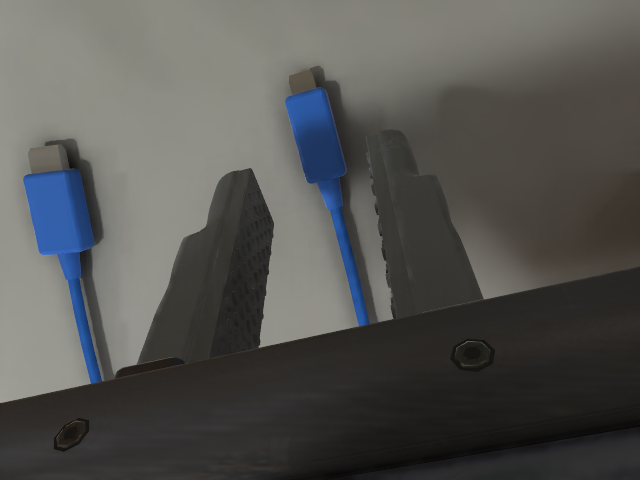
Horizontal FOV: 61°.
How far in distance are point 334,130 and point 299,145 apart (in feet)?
0.04

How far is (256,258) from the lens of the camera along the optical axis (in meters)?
0.13

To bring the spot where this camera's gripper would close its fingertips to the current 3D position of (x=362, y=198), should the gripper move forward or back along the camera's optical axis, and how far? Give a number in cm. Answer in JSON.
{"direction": "forward", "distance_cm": 3.6}

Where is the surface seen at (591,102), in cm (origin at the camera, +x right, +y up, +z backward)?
(8.8, 4.4, -17.6)

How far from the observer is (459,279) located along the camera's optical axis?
0.09 metres

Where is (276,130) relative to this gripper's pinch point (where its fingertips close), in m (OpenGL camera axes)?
(-0.015, 0.022, -0.035)

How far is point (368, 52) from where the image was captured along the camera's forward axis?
0.18m

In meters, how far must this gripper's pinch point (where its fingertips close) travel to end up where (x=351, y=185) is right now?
0.04

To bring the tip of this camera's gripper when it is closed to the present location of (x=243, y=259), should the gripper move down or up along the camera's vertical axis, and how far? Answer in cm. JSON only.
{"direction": "down", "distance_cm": 2.1}

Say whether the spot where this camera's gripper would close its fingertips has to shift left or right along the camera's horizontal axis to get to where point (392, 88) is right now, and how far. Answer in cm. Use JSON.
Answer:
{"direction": "right", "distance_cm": 2.5}

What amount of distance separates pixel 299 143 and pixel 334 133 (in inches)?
0.48

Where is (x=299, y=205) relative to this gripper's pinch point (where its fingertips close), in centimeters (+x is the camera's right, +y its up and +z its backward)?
(-0.7, -0.4, -3.9)

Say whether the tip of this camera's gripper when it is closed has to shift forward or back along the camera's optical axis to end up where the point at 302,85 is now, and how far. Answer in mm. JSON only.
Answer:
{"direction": "forward", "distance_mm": 25}

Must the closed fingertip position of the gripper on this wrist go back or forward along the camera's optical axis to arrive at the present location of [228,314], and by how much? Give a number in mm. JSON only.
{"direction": "back", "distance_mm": 48}

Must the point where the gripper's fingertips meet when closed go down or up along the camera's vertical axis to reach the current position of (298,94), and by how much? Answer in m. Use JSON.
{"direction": "up", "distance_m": 0.031}

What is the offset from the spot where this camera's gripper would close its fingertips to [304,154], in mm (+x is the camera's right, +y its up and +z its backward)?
(-5, 12, -26)

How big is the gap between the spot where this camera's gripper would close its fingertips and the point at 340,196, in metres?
0.03

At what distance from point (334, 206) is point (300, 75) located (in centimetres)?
4.5

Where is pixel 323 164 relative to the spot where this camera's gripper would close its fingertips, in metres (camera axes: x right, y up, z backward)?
(0.002, 0.009, -0.026)

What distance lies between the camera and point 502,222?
0.19 m
